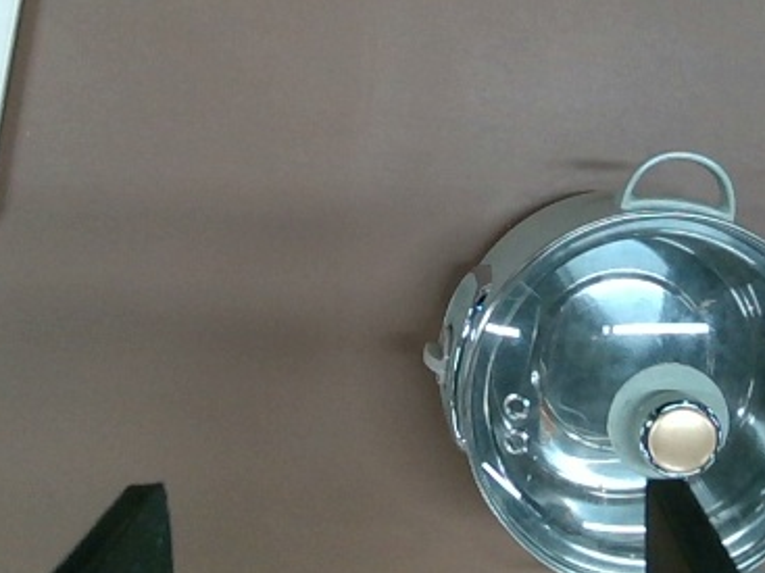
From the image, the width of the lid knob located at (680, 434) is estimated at 3.9 cm.
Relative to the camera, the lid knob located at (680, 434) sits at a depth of 43.4 cm.
